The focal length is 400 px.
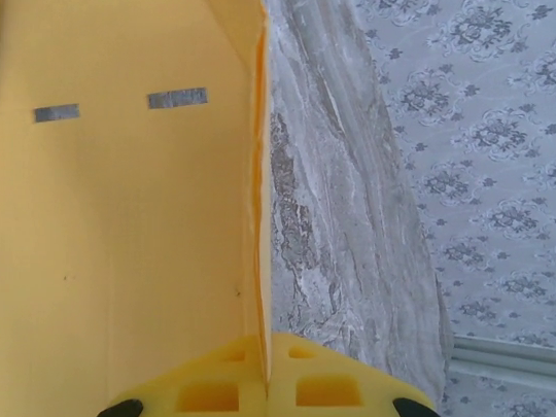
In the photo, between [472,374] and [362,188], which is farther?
[472,374]

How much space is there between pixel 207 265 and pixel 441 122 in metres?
0.409

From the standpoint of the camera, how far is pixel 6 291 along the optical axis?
131 mm

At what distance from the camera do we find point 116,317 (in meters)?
0.122

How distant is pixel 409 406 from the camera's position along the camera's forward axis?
0.062m

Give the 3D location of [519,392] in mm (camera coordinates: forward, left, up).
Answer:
(598, -350, -268)

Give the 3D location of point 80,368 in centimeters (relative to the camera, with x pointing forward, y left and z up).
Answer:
(12.5, 6.3, -5.1)

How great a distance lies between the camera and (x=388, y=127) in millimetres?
447

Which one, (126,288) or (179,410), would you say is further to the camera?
(126,288)

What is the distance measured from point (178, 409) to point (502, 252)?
1.817 feet

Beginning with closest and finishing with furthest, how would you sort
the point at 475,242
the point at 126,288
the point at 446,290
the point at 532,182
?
the point at 126,288 → the point at 532,182 → the point at 475,242 → the point at 446,290

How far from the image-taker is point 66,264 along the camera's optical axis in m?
0.126

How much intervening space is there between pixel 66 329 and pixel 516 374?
26.63 inches

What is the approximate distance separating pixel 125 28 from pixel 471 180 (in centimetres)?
45.3

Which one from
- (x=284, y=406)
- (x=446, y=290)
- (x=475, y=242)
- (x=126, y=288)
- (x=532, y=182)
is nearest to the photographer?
(x=284, y=406)

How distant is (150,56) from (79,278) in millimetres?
74

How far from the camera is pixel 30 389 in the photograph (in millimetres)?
129

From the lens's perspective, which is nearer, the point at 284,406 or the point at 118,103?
the point at 284,406

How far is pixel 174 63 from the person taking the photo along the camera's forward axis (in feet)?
0.397

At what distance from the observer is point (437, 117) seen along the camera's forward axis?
45.3 centimetres

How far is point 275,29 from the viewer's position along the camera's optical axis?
283mm

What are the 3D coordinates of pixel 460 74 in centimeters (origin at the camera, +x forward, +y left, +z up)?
(41.5, -18.7, 13.7)
